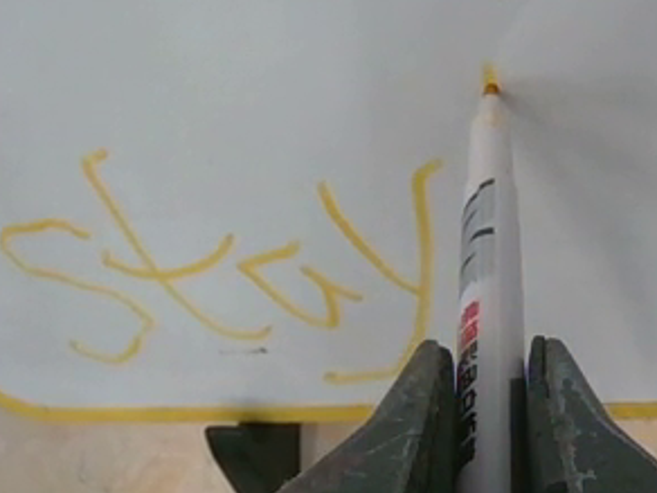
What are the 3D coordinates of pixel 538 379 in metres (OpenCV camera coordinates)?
(0.027, 0.017, 0.120)

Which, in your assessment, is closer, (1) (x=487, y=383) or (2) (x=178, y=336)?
(1) (x=487, y=383)

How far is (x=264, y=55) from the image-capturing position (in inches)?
8.68

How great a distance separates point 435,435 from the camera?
105 mm

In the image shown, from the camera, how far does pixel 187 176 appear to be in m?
0.249

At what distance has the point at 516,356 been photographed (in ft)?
0.448

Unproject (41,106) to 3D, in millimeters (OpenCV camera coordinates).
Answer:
(-66, -33, 247)

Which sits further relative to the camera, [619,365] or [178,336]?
[178,336]

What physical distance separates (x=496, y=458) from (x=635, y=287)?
0.137 m

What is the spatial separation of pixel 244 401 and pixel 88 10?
0.128 m

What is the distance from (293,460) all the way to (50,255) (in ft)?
0.315

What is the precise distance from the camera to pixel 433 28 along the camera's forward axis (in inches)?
8.09

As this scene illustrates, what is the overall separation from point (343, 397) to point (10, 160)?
0.357ft

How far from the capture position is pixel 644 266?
235 mm

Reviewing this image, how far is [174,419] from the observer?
1.040 feet

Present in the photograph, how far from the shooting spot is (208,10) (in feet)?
0.710

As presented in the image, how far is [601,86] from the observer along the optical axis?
205 millimetres

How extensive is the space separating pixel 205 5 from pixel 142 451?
181 millimetres

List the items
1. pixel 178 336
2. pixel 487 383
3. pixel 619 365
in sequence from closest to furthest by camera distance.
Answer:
1. pixel 487 383
2. pixel 619 365
3. pixel 178 336

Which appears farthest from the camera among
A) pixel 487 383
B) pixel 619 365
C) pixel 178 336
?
pixel 178 336

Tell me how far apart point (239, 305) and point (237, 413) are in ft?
0.151

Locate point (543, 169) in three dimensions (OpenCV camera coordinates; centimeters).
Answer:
(5.0, -1.8, 22.3)
